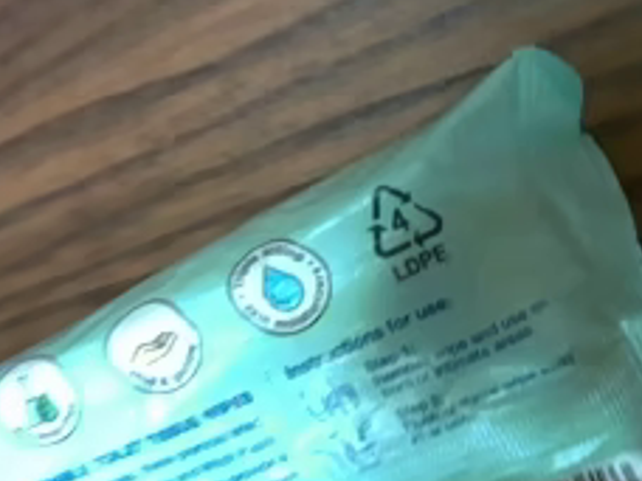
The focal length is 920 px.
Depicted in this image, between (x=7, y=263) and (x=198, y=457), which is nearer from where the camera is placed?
(x=198, y=457)

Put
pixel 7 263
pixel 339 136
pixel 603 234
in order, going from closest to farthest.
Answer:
pixel 603 234 → pixel 339 136 → pixel 7 263

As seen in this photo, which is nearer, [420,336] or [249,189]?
[420,336]

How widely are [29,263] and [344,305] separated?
6.3 cm

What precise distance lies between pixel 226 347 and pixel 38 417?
2.8cm

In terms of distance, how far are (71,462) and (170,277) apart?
2.8 centimetres

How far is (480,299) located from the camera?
11.2 cm

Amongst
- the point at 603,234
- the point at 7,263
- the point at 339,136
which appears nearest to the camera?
the point at 603,234

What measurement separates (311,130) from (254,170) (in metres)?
0.01

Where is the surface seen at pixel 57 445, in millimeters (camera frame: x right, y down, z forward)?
(-34, 27, 128)

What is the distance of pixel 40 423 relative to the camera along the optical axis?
128mm

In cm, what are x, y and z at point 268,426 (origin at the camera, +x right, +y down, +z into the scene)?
(-0.6, 2.4, 12.1)

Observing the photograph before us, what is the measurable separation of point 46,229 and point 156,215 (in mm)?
18

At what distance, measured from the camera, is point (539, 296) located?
11.1cm

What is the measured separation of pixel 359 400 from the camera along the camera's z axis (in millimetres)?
117

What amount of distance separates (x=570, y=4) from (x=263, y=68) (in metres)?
0.04

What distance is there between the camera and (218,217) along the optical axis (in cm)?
14.3

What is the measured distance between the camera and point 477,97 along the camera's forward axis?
115 mm

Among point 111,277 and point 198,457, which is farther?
point 111,277

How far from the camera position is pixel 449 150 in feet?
0.37

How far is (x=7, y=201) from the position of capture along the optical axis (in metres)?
0.15

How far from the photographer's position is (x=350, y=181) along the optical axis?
0.383ft

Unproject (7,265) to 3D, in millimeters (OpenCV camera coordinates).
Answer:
(-48, 5, 157)
